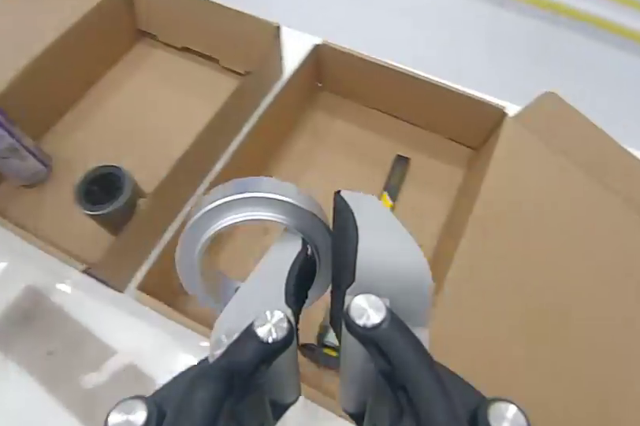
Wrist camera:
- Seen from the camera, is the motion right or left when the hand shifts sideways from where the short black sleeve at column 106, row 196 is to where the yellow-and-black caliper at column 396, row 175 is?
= right
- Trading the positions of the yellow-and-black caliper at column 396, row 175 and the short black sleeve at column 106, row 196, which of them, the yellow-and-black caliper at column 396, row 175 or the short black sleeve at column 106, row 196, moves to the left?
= the yellow-and-black caliper
